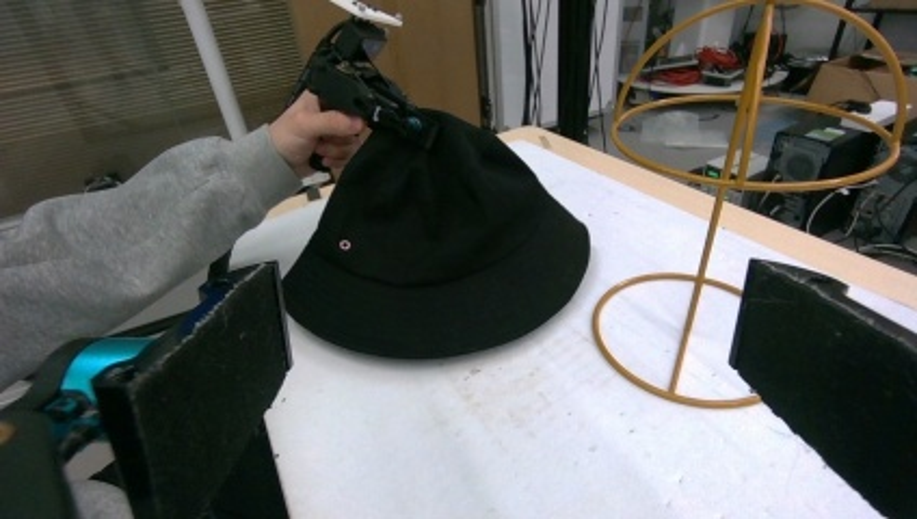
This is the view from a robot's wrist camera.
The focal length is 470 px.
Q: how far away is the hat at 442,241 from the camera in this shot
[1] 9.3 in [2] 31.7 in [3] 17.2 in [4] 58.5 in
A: 3
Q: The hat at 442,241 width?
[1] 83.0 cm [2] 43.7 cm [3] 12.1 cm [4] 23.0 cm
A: 4
